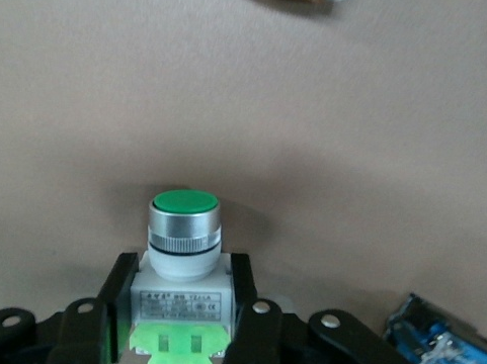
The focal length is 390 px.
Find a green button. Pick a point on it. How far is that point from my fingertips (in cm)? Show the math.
Where the fingertips would meet: at (183, 276), depth ≈ 16.4 cm
Green button: at (174, 200), depth ≈ 14.9 cm
Ahead = object depth - fingertip depth = 14.9 - 16.4 = -1.5 cm
Right of the fingertips ≈ -0.2 cm
Down from the fingertips ≈ -3.5 cm
Straight-line distance = √(ahead² + right² + down²) = √((-1.5)² + (-0.2)² + (-3.5)²) = 3.8 cm
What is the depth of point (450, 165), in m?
0.162
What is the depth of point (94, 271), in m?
0.172
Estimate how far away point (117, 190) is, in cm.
16.6
